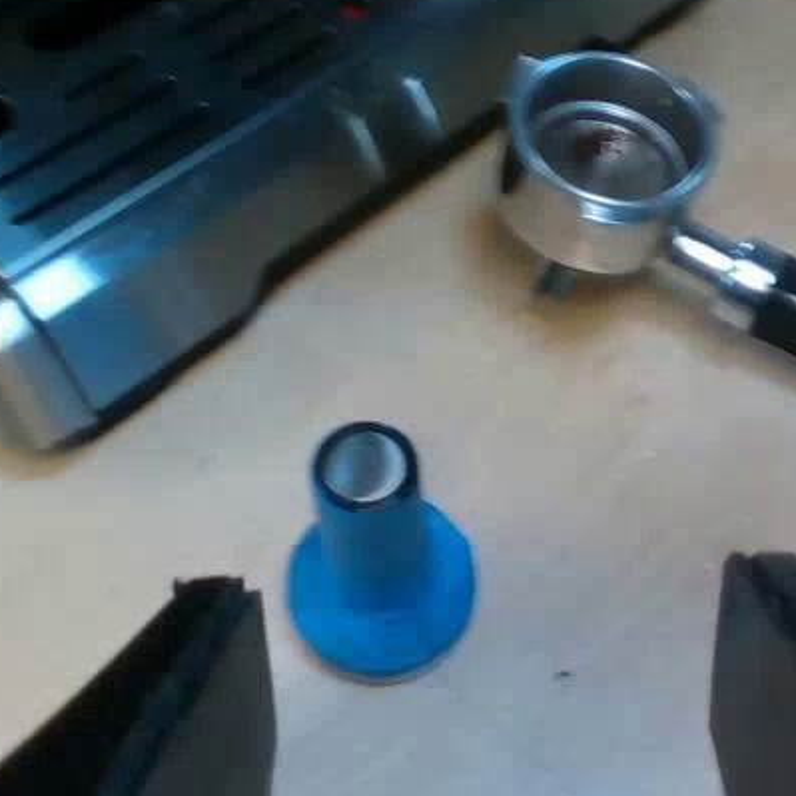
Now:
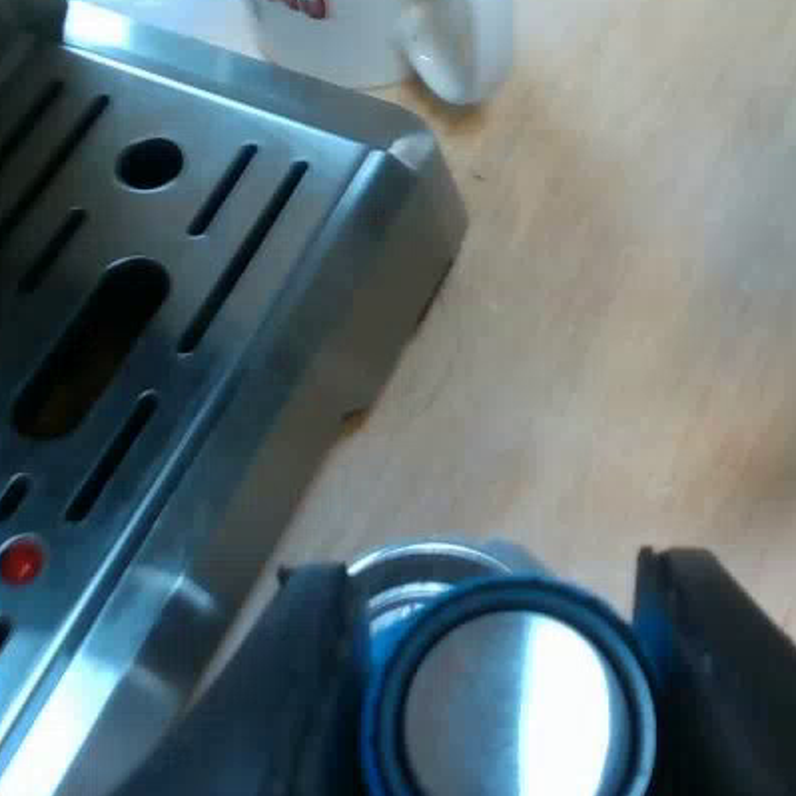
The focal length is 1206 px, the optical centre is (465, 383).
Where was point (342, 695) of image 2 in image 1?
on the gripper
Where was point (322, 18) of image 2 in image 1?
out of view
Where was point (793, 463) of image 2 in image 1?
out of view
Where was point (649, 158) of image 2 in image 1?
out of view
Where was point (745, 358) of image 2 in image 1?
out of view
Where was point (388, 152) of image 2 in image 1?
out of view
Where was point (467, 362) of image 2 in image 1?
[695, 60]
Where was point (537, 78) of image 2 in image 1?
out of view
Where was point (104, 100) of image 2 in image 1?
out of view
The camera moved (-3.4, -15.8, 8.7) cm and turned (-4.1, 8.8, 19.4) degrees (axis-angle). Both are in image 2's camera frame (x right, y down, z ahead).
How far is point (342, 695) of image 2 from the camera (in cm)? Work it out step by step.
In image 1: it moves with the camera, so can't triangulate
Estimated depth: about 10.3 cm
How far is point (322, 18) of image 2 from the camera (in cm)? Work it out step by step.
In image 1: out of view, so can't triangulate
Estimated depth: about 39.4 cm
